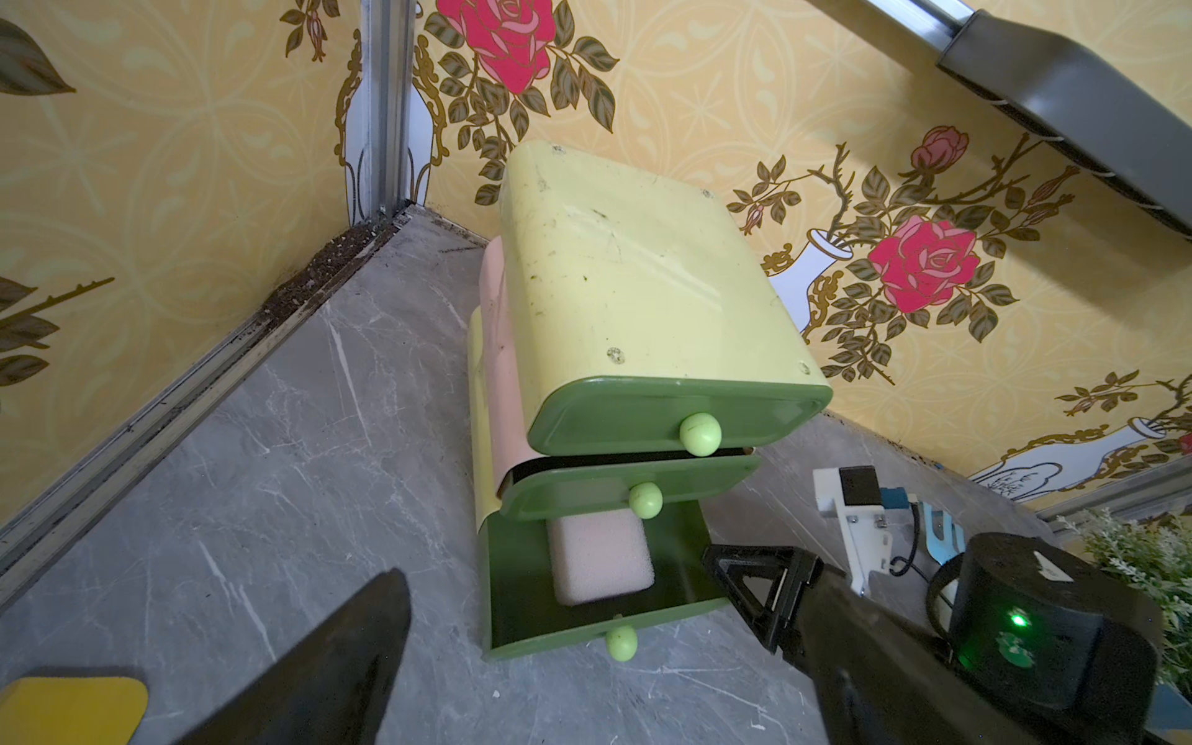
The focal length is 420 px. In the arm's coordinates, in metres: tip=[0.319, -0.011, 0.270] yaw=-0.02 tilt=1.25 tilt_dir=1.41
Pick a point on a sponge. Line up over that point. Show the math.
Sponge: at (600, 557)
Spot straight below the gripper: (444, 714)
Gap right in the image: about 0.080 m
Gap up in the image: about 0.081 m
Image right, in the arm's axes = (cos(yaw), sin(yaw)) = (cos(-0.02), sin(-0.02)) = (1.000, -0.020)
Image up, in the arm's axes = (-sin(yaw), cos(yaw)) = (0.020, 1.000)
Move = gap right * image right + gap up * image up = 0.080 * (1.000, -0.020) + 0.081 * (0.020, 1.000) = (0.082, 0.079) m
Goal = tip + move = (0.319, -0.011) + (0.082, 0.079) = (0.401, 0.068) m
Distance to move = sqrt(0.082^2 + 0.079^2) = 0.114 m
Lined up before moving (within 0.02 m)? 0.114 >= 0.02, so no
